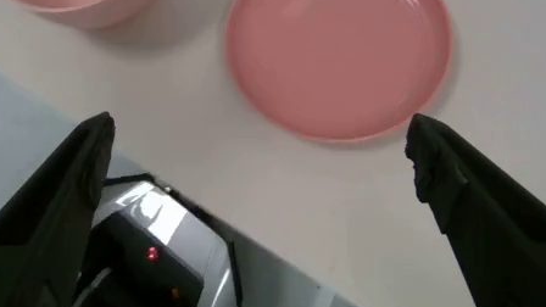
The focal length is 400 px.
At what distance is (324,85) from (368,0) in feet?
0.26

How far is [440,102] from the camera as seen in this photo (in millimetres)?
309

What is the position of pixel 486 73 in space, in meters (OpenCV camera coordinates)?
(0.160, -0.061, 0.311)

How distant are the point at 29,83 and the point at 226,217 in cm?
21.3

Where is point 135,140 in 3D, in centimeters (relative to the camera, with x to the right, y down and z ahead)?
(-11.2, -1.0, 31.2)

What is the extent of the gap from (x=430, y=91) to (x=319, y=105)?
0.259 feet

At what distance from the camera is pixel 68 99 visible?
12.71 inches

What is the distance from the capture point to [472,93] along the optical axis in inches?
12.16

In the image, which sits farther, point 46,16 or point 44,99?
point 44,99

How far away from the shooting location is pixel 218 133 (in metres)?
0.31

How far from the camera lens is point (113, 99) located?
320 millimetres

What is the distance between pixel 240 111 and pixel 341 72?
0.09 m

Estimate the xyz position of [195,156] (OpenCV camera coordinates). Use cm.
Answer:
(-6.2, 0.2, 30.7)

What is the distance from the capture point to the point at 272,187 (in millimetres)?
300

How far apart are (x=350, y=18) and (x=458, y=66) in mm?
90

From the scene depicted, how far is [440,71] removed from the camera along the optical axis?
0.961 ft

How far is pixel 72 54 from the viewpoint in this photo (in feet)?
1.09

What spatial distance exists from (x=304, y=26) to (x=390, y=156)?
0.13m

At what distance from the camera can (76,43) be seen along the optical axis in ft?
1.09
